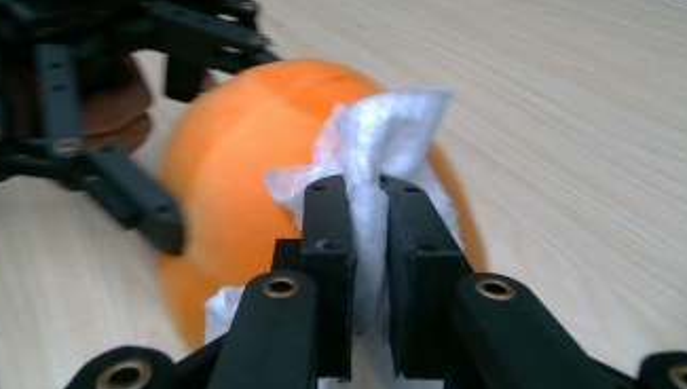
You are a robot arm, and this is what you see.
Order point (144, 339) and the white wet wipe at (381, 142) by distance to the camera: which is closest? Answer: the white wet wipe at (381, 142)
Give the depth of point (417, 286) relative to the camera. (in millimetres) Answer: 74 mm
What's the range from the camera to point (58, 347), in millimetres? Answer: 213 mm
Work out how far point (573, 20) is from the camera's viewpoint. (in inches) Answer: 16.5 in
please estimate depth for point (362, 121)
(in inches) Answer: 4.0 in
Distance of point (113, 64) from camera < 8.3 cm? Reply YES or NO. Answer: NO
